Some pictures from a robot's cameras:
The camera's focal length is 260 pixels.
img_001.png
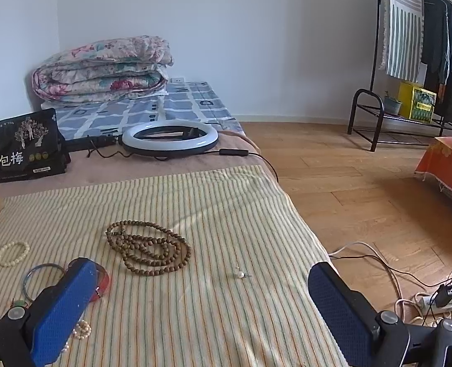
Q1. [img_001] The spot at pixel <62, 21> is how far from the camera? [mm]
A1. About 1213 millimetres.

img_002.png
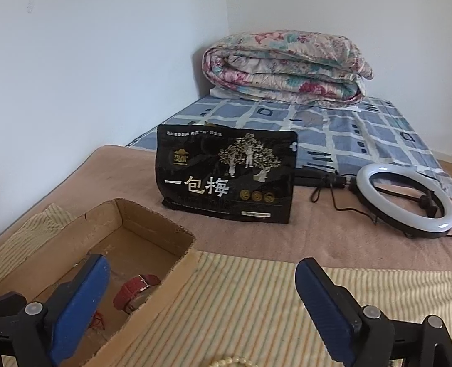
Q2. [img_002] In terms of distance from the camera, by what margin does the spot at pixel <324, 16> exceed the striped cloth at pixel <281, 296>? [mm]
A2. About 866 millimetres.

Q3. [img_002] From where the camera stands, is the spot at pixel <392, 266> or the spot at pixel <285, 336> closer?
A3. The spot at pixel <285, 336>.

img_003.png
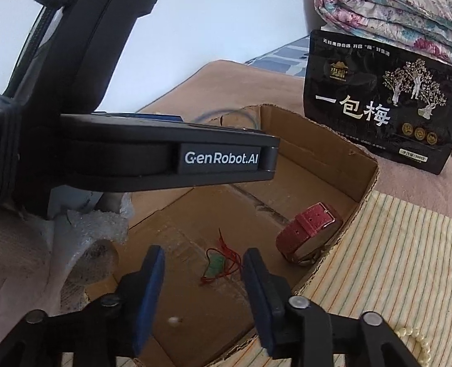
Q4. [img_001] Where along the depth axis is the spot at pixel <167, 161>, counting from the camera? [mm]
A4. About 575 millimetres.

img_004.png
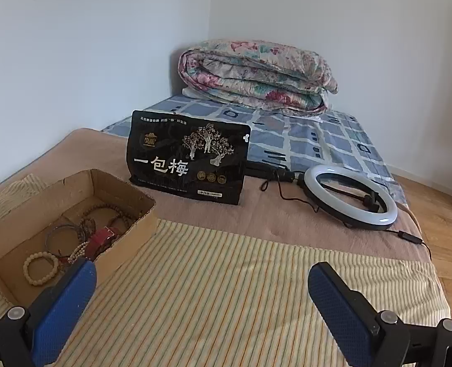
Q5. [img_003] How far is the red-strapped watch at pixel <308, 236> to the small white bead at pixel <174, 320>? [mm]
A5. About 124 millimetres.

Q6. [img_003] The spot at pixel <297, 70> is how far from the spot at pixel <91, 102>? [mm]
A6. About 636 millimetres.

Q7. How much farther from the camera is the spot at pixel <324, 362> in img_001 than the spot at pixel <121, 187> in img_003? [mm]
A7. 141 millimetres.

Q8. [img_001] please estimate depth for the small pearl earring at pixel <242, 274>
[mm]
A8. About 313 millimetres.

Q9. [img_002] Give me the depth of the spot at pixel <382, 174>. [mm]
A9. About 529 millimetres.

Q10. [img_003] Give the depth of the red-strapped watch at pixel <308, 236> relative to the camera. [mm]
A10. About 178 millimetres.

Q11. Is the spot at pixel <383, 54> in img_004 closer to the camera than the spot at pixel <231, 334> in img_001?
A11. No.

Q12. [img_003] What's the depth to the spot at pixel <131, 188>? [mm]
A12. About 69 millimetres.

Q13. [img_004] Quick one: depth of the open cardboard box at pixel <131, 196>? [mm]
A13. About 400 millimetres.

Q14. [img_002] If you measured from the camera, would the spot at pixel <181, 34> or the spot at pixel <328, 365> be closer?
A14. The spot at pixel <328, 365>.

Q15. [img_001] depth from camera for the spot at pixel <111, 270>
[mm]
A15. About 299 millimetres.

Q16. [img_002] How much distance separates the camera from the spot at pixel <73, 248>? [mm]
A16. About 327 millimetres.

